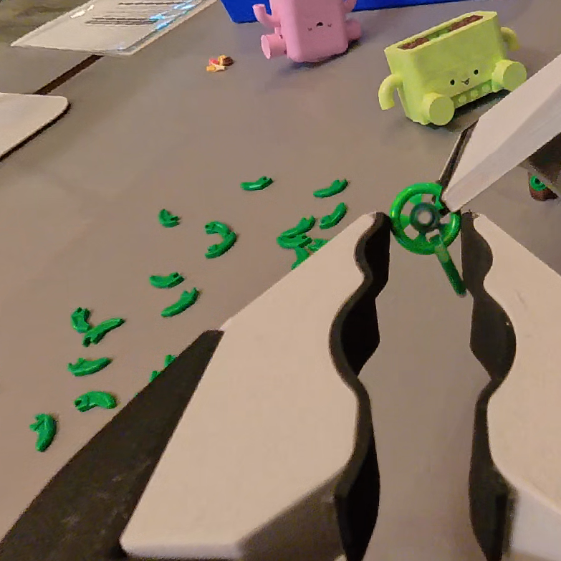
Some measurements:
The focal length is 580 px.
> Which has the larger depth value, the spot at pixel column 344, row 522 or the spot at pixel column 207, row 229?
The spot at pixel column 207, row 229
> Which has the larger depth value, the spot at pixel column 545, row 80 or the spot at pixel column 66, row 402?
The spot at pixel column 66, row 402
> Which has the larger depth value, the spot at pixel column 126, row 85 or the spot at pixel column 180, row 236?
The spot at pixel column 126, row 85
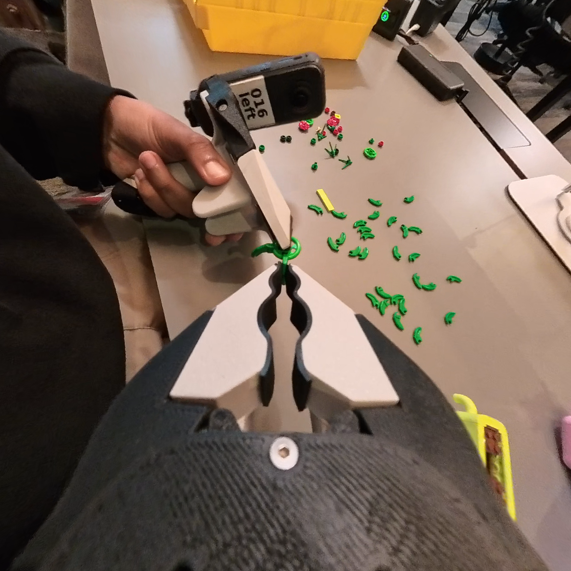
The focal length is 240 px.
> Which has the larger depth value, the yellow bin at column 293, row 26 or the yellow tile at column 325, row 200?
The yellow bin
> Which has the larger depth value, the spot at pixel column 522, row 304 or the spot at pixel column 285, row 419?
The spot at pixel column 522, row 304
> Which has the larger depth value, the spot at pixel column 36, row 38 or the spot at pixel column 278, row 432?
The spot at pixel column 36, row 38
